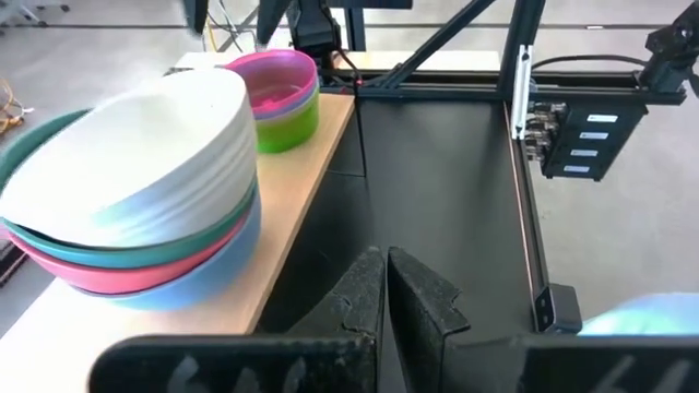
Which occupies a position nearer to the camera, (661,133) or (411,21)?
(661,133)

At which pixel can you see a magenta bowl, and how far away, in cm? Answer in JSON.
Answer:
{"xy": [277, 74], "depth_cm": 40.8}

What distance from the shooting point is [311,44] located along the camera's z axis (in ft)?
2.04

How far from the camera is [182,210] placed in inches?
7.25

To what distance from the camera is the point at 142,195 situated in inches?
6.61

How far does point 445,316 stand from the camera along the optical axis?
0.06 meters

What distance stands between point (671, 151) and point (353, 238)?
5.569 ft

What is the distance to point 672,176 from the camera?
1394 mm

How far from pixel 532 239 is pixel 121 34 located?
155.12 inches

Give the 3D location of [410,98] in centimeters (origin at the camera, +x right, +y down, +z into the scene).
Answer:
(10.9, -19.2, 66.7)

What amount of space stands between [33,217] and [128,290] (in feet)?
0.20

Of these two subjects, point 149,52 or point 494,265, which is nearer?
point 494,265

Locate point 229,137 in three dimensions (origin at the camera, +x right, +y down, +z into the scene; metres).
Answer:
(-0.068, -0.035, 0.195)

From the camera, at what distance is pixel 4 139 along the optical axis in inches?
89.66

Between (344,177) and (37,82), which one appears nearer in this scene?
(344,177)

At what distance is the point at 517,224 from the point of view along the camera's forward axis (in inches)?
18.40

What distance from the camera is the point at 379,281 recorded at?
80mm

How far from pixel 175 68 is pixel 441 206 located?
720mm
